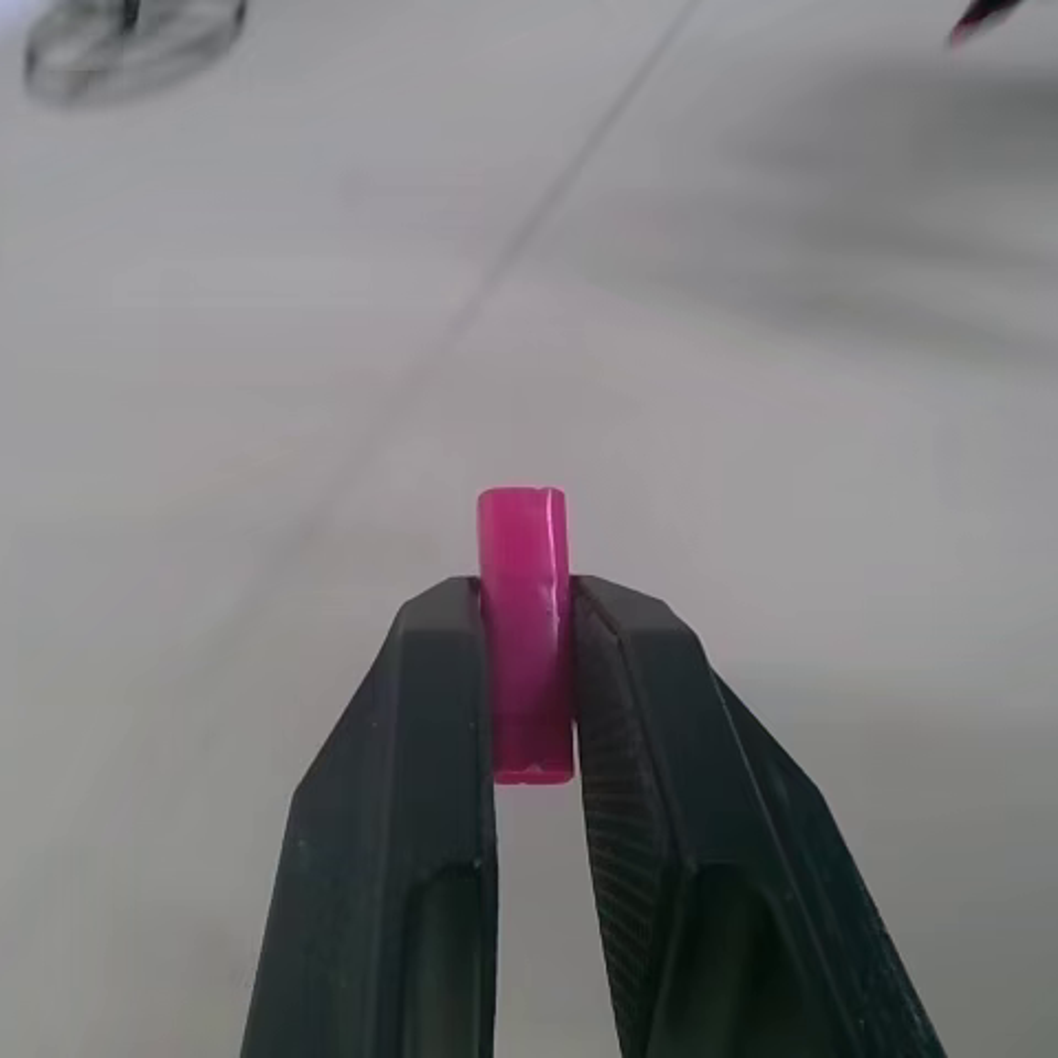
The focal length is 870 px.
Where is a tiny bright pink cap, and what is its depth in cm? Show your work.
Pixel: (525, 629)
Edges: (520, 487), (529, 782)
Apparent size = √((529 − 520)² + (782 − 487)²) = 295 px
Physical size ≈ 3.1 cm
Distance from the camera = focal length × physical size ÷ apparent size = 870 × 3.1 ÷ 295 = 9.1 cm
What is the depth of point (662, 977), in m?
0.063
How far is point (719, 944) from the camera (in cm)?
6.0
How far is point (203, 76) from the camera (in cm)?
44.3
